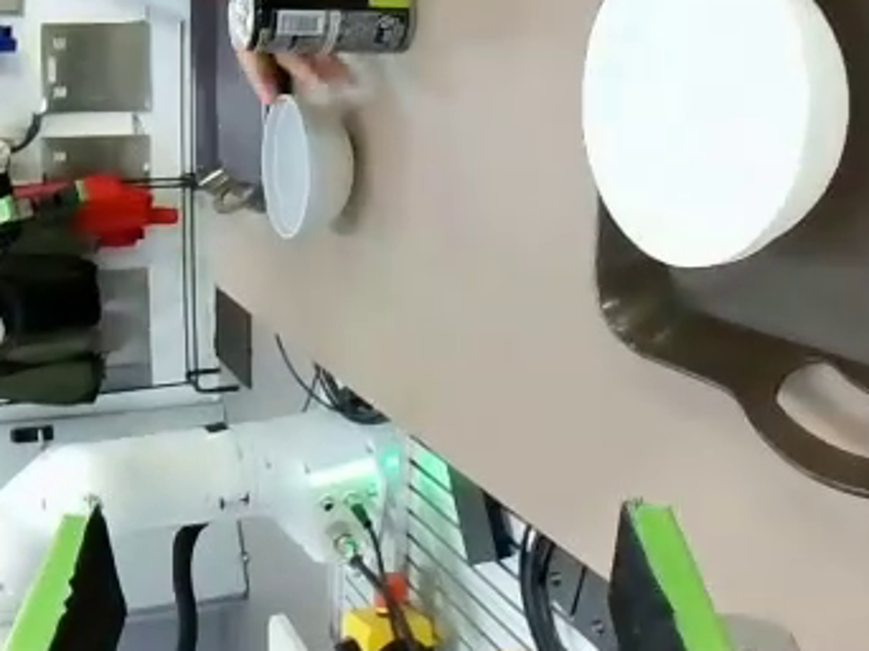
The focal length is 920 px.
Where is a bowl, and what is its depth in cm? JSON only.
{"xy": [306, 156], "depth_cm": 66.3}
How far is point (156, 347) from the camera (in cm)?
447.3
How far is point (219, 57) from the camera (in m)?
1.046
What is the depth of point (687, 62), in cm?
28.9
